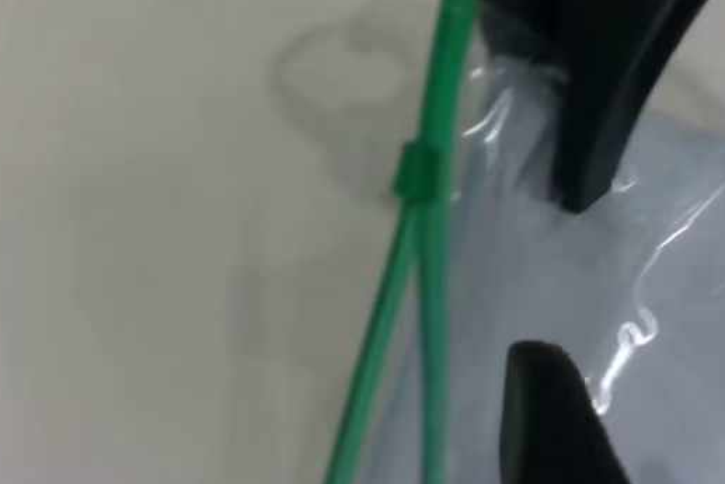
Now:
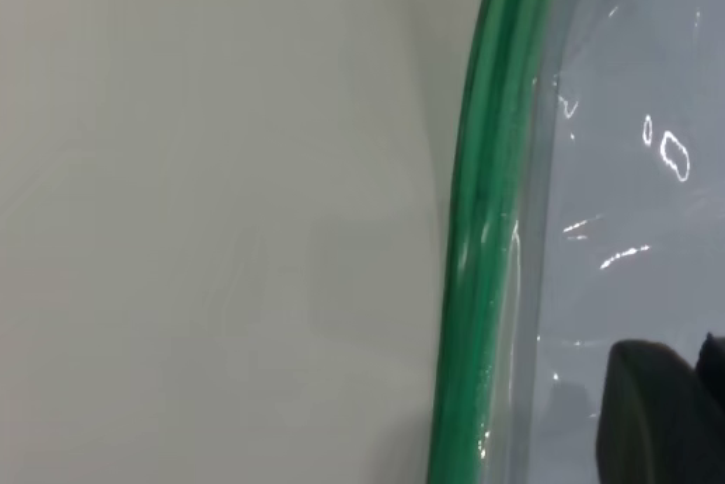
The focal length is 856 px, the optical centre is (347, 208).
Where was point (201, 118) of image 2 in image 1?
out of view
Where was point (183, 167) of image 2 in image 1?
out of view
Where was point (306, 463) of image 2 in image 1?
out of view
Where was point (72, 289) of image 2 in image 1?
out of view
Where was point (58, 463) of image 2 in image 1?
out of view
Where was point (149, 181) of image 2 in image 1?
out of view
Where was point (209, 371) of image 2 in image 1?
out of view
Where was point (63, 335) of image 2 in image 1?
out of view
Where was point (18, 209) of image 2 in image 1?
out of view
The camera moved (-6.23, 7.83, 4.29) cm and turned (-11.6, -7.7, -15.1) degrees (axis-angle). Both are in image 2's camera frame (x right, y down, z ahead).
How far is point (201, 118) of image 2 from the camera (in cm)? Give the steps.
In image 1: out of view, so can't triangulate
Estimated depth ~ 23.0 cm
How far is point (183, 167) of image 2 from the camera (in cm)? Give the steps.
In image 1: out of view, so can't triangulate
Estimated depth ~ 22.7 cm
